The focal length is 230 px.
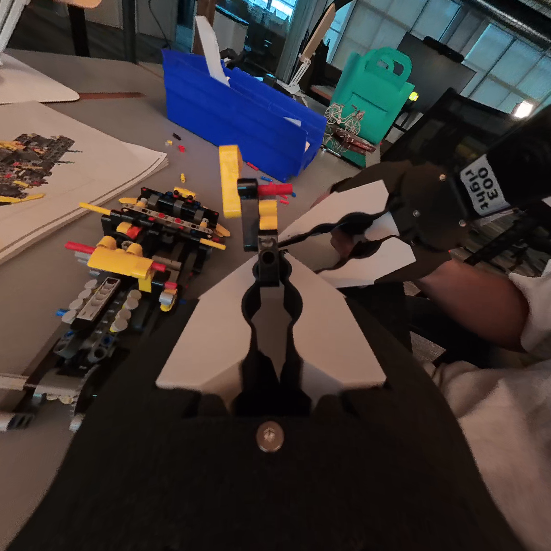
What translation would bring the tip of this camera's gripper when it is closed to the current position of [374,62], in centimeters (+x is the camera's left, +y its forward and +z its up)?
(-42.5, 83.8, 89.9)

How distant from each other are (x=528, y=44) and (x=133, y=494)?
7.919 meters

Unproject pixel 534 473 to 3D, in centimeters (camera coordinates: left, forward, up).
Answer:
(-19.5, 17.4, -14.9)

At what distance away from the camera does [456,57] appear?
13.810ft

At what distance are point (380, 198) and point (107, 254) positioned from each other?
0.194 metres

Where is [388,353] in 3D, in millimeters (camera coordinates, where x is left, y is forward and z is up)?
(-36, 73, -25)

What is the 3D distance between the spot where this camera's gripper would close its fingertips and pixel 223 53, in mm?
781

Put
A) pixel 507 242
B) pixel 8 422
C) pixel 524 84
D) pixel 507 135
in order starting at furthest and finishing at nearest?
pixel 524 84 → pixel 507 242 → pixel 507 135 → pixel 8 422

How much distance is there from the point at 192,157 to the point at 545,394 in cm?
52.2

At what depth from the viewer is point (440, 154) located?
3.368 feet

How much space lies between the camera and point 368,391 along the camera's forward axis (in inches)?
2.46

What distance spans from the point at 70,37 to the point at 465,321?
4258 millimetres

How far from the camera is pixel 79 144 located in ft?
0.991

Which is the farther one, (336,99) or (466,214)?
(336,99)

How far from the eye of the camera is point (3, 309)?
158mm

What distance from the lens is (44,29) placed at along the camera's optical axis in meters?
2.397

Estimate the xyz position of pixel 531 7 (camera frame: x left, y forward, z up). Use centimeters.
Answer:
(-410.9, 370.5, 428.9)

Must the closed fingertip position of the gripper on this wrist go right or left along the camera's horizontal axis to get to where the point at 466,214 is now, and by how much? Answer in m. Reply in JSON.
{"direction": "right", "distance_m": 0.154}

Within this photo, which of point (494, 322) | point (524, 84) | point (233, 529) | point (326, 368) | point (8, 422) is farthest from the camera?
point (524, 84)

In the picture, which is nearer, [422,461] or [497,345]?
[422,461]

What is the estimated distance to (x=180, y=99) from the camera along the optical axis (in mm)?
421

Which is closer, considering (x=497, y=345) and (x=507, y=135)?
(x=507, y=135)

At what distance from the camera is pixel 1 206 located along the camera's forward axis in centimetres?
20.0

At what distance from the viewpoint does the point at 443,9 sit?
453.5 centimetres

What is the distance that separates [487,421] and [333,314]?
24.4 centimetres

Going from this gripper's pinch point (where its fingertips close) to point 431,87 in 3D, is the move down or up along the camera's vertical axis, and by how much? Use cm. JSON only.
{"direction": "up", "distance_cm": 357.5}

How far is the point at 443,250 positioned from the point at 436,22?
24.433 feet
